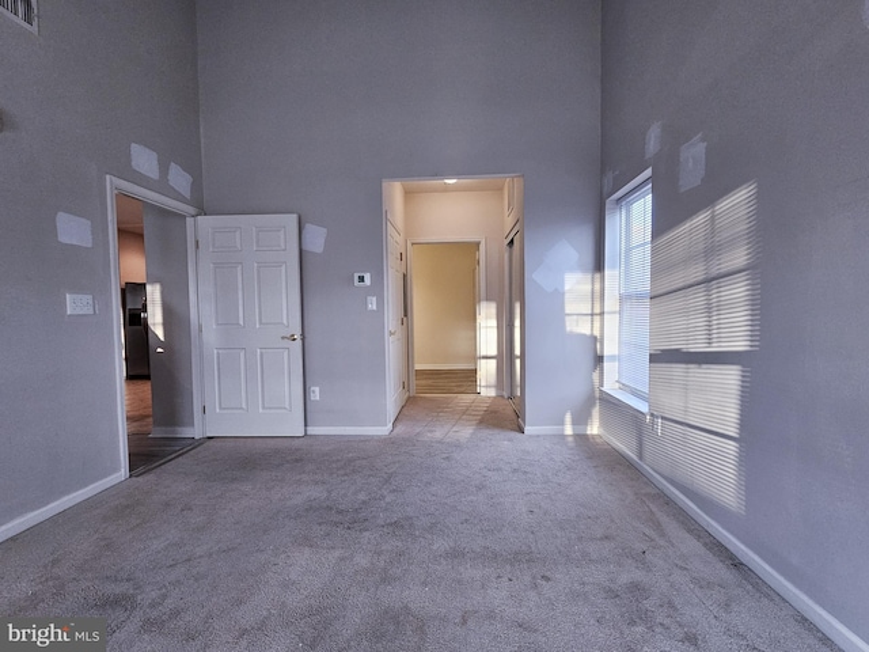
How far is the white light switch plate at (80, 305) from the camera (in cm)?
254.4
